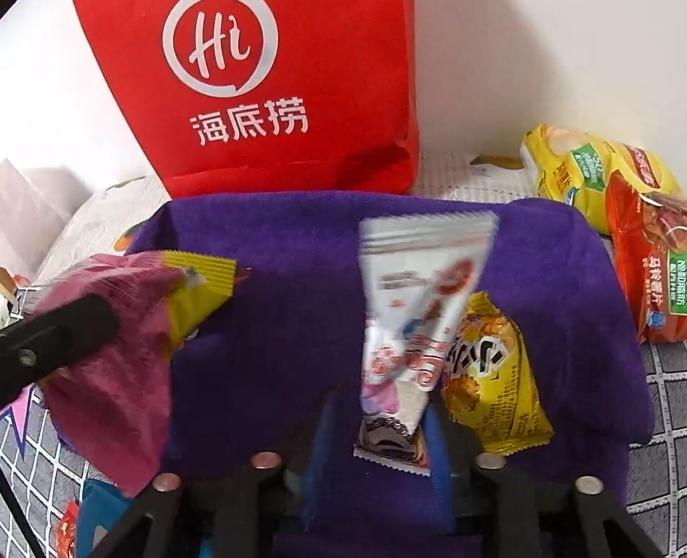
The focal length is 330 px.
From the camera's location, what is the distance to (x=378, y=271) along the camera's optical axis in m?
0.081

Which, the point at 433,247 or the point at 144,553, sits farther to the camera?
the point at 433,247

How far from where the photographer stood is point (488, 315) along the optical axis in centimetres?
11.4

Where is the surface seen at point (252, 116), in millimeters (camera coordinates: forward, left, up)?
(202, 64, 111)

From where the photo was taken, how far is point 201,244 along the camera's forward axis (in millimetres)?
251

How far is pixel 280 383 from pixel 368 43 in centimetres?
19.6

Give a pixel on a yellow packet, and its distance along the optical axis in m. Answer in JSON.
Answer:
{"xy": [496, 378], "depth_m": 0.109}

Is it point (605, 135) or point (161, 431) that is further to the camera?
point (605, 135)

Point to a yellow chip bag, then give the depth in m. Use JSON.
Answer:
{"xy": [588, 172], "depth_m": 0.186}

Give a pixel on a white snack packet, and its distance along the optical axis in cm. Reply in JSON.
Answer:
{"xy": [415, 313], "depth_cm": 8.6}

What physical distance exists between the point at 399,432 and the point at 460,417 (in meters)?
0.035

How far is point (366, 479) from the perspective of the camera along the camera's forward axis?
0.451 ft

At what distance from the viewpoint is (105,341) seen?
9.2 centimetres

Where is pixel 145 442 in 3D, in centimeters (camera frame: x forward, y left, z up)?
(10.2, 8.0, -6.1)

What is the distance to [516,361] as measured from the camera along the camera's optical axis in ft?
0.352

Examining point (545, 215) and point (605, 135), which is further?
point (605, 135)

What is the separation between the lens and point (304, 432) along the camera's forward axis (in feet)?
0.283

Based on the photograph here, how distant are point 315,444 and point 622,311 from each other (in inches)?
6.41

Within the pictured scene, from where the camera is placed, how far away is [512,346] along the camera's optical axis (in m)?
0.106

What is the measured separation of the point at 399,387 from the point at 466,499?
45 mm
